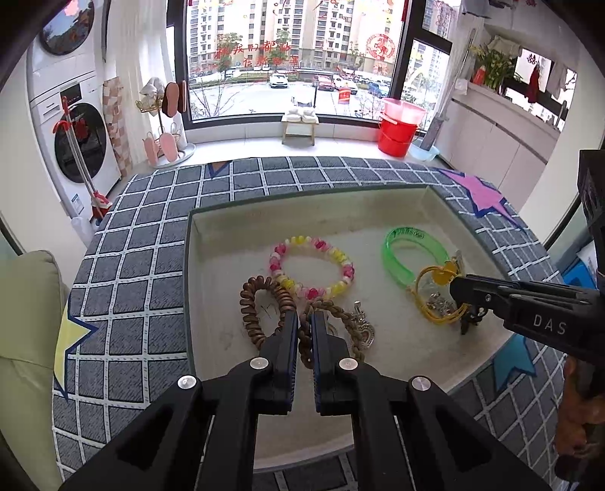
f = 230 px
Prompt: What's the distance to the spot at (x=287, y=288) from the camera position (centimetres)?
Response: 18 centimetres.

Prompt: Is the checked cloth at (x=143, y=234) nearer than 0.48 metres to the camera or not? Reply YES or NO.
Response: YES.

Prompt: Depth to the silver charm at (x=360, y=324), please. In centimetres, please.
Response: 17 centimetres.

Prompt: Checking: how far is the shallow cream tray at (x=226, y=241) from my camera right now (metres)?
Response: 0.22 metres.

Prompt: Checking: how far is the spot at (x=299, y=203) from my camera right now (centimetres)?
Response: 23 centimetres.

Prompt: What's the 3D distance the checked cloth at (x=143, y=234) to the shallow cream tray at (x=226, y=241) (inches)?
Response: 4 inches.

